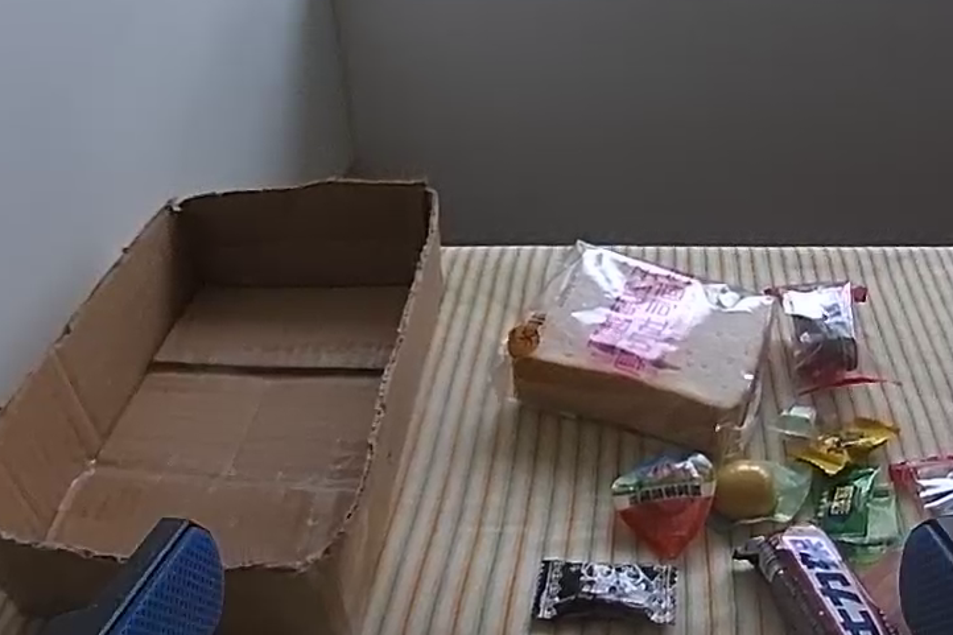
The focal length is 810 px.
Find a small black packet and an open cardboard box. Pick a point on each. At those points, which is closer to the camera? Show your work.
Small black packet: at (603, 589), depth ≈ 27.7 cm
Open cardboard box: at (211, 415), depth ≈ 36.8 cm
Compare the depths: 27.7 < 36.8
Closer: small black packet
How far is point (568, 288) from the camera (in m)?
0.386
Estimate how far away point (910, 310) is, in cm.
43.0
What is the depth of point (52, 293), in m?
0.385
